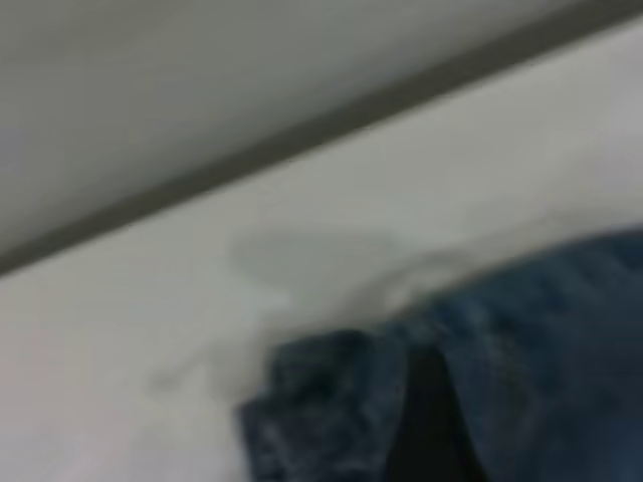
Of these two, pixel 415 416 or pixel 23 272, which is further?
pixel 23 272

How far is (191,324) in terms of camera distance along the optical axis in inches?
13.09

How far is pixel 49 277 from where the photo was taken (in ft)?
1.101

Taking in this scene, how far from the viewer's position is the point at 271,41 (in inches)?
13.21

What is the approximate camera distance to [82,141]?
0.336 m

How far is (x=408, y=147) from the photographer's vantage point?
35.9 centimetres

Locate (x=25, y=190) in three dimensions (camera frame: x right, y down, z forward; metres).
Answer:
(-0.168, -0.032, 0.345)

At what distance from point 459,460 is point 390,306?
0.833 feet

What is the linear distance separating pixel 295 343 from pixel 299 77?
15.4 centimetres

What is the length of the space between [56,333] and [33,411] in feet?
0.133

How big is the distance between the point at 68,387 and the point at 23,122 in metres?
0.139

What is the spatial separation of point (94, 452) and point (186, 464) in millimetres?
47

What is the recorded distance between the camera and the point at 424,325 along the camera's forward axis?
1.105ft

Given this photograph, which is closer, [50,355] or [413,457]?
[413,457]

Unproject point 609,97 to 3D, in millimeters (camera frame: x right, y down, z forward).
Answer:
(167, -89, 369)

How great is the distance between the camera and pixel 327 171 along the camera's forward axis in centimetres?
35.4

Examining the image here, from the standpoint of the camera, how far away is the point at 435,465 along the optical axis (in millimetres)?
84

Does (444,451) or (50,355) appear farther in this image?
(50,355)

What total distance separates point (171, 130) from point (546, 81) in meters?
0.222

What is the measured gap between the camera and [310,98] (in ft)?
1.240

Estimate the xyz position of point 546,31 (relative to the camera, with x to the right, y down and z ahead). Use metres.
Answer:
(0.138, -0.137, 0.393)
